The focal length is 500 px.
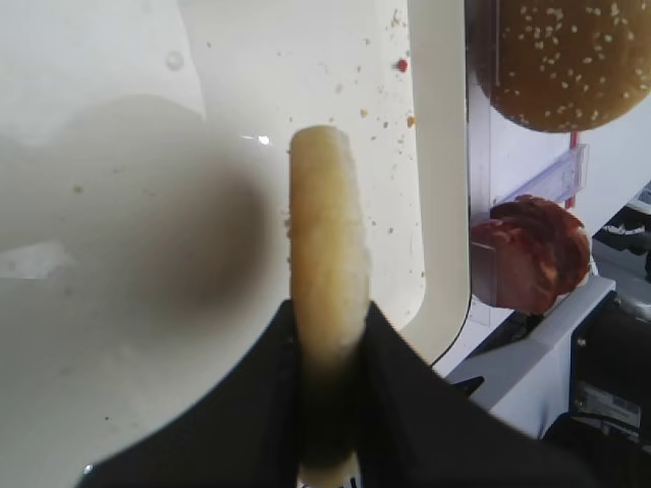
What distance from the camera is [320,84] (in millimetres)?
197

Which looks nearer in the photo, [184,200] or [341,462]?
[341,462]

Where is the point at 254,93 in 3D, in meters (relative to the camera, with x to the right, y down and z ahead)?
(-0.026, -0.054, 0.177)

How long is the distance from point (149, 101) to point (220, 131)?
0.027 m

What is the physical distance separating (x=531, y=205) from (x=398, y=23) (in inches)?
5.10

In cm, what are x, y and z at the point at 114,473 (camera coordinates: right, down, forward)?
(-2.3, 2.5, 5.5)

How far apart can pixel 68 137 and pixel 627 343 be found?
43.7 centimetres

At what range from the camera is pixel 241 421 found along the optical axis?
0.227ft

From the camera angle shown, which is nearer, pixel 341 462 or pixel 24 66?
pixel 341 462

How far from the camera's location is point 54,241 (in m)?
0.147

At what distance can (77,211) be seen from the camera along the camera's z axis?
0.487 feet

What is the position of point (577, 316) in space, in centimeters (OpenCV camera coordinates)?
(21.4, 6.1, 43.1)

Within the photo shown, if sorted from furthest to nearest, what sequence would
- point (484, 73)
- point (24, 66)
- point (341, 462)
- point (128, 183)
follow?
1. point (484, 73)
2. point (128, 183)
3. point (24, 66)
4. point (341, 462)

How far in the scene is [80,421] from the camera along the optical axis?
0.552 feet

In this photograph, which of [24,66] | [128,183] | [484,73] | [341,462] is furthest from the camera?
[484,73]

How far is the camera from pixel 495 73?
0.749 feet

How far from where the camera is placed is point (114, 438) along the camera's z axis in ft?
0.587

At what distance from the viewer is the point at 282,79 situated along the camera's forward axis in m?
0.184

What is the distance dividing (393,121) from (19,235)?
16.0 cm

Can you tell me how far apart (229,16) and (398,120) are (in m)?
0.099

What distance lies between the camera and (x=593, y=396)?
43.6cm

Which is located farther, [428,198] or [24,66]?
[428,198]
